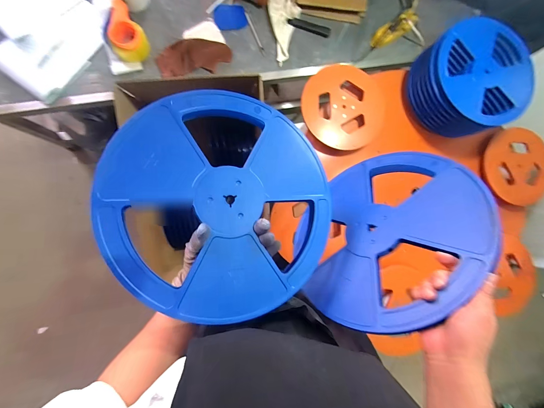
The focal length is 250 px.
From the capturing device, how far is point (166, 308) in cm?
30.1

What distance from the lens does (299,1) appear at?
2.747ft

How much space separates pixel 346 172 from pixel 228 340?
0.402m

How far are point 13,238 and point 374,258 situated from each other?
171.3 centimetres

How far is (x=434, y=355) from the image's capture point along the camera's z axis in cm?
28.9

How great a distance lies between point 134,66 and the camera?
77.2 cm

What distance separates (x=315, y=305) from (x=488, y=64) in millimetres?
867

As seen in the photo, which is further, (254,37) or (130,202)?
(254,37)

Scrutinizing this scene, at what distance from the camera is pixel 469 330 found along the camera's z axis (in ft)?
0.894

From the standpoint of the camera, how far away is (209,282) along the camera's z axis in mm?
329

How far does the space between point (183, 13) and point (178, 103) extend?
70.1 centimetres

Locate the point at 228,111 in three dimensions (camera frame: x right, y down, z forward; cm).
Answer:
(-6.6, -14.1, 37.4)

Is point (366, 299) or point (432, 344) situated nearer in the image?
point (432, 344)

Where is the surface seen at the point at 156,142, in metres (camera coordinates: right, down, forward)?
(-0.155, -0.083, 0.330)

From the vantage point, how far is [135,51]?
0.758 meters

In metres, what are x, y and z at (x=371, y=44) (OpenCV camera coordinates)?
(0.354, -0.564, 0.868)

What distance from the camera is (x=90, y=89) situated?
0.807 m

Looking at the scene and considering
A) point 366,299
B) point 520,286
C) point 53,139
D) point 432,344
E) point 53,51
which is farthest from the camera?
point 53,139

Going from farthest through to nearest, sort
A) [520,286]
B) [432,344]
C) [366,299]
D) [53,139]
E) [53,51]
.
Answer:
1. [53,139]
2. [520,286]
3. [53,51]
4. [366,299]
5. [432,344]

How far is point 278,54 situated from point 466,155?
30.25 inches

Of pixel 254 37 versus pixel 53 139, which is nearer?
pixel 254 37

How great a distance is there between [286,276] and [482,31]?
3.214 ft

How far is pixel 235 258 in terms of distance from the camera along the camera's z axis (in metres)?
0.343
